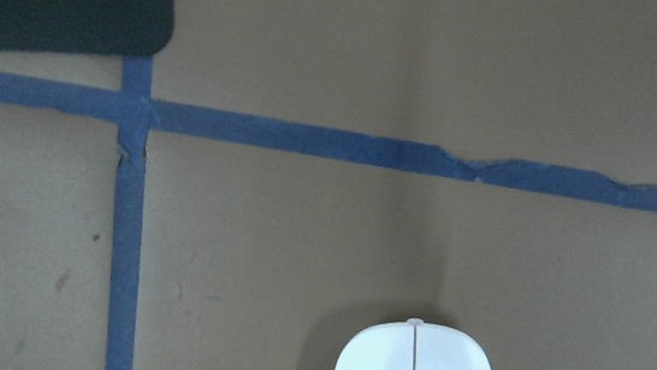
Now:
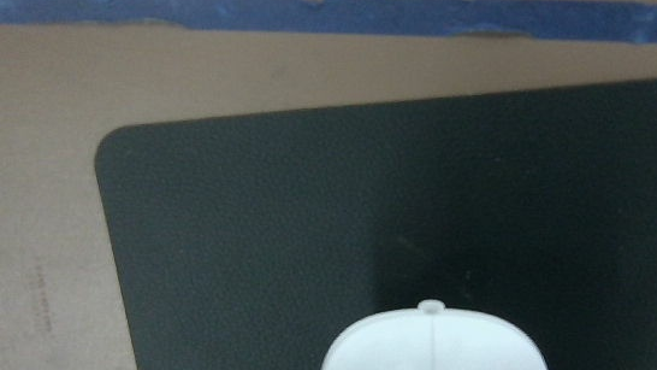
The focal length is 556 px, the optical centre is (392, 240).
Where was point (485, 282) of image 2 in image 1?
out of view
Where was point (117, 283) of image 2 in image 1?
out of view
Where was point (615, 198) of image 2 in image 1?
out of view
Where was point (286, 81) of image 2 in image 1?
out of view
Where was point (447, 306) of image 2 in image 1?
out of view
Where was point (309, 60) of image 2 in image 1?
out of view
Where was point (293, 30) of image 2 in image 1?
out of view
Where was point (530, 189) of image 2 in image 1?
out of view
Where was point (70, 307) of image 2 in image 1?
out of view
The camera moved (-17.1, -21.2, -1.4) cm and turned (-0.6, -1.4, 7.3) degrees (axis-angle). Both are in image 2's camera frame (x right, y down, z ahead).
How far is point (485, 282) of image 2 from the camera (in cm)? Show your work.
Same point in image 1: out of view, so can't triangulate
Depth ≈ 16.0 cm
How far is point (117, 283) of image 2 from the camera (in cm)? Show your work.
Same point in image 1: out of view, so can't triangulate
Depth ≈ 16.4 cm
